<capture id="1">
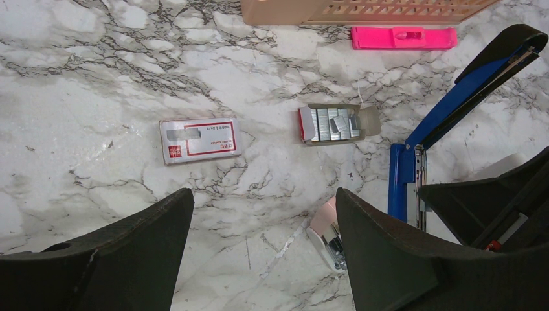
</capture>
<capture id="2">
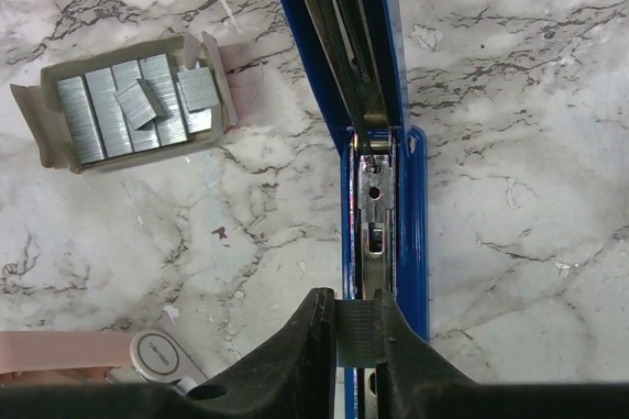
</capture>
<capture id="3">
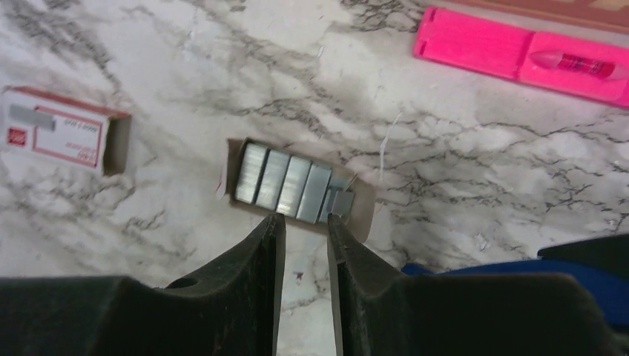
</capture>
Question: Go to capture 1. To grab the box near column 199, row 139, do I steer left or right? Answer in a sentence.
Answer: With the gripper as reference, the box near column 199, row 139 sits to the left.

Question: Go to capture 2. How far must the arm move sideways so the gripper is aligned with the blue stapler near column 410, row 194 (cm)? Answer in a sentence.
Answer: The left-right offset of the blue stapler near column 410, row 194 with respect to the end effector is 1.9 cm right.

